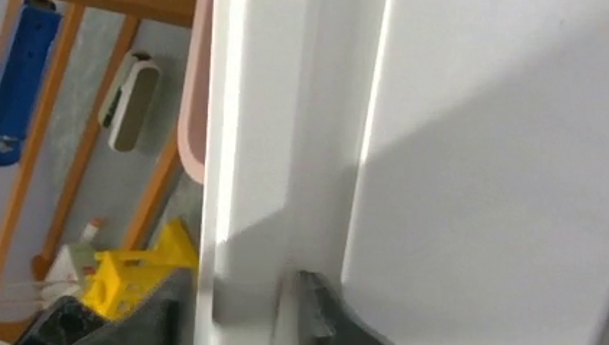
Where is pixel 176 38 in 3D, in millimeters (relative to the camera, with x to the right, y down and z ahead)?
(-133, -138, 648)

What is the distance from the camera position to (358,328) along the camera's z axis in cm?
10.3

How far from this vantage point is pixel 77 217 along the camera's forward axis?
2.678ft

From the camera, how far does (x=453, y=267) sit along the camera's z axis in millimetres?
141

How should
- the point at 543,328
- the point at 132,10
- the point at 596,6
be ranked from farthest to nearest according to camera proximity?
the point at 132,10 > the point at 543,328 > the point at 596,6

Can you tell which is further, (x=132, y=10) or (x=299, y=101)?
(x=132, y=10)

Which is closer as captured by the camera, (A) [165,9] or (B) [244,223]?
(B) [244,223]

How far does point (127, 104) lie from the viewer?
0.639 m

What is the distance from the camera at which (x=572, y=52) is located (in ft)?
0.415

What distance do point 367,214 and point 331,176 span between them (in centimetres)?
1.2

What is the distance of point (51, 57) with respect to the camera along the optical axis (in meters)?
0.492

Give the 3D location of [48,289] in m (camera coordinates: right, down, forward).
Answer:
(-0.317, 0.145, 0.752)

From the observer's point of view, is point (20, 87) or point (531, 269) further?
point (20, 87)

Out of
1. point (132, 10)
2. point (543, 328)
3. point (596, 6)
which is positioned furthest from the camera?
point (132, 10)

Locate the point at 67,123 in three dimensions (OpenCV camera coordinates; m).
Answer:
(-0.336, -0.069, 0.871)

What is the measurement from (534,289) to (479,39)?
0.192 feet

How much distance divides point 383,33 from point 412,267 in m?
0.052

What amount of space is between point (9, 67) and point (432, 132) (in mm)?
452

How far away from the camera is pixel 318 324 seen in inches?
4.06

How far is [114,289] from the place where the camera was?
0.538 metres

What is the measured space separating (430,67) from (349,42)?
17 mm

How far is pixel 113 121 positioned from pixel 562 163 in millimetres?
595

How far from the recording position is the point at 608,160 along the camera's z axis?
135 millimetres
